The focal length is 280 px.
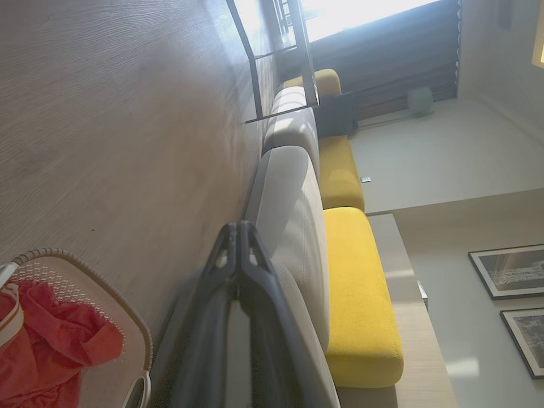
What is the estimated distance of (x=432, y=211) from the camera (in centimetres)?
266.2

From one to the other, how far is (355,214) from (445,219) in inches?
47.02

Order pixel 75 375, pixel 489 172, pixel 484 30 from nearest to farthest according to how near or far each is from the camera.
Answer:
pixel 75 375 → pixel 489 172 → pixel 484 30

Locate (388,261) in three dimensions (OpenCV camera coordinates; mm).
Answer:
(893, 444, 2250)

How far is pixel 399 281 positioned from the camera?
2134mm

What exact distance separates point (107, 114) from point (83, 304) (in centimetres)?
46.3

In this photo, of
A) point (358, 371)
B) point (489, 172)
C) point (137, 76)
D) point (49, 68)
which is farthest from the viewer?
point (489, 172)

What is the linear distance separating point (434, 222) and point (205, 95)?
2486 millimetres

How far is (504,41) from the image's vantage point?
3.063m

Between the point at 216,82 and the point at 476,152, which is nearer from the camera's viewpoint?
the point at 216,82

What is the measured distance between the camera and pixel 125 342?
1.467ft

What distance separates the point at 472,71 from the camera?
3.539 metres

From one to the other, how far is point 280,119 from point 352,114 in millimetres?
1406

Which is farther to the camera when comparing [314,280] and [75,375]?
[314,280]

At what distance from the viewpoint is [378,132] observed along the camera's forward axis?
12.413 ft

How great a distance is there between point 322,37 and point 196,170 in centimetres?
335.5

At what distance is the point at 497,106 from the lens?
3.539m

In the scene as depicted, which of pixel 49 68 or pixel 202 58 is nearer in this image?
pixel 49 68

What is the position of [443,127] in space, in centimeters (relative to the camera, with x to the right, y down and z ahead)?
(211.1, -95.4, 356.2)

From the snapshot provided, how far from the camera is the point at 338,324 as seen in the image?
1.482 metres

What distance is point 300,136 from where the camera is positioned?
6.579 ft

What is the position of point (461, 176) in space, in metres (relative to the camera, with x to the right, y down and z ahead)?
(1.801, -0.266, 2.785)

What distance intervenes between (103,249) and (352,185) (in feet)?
6.831
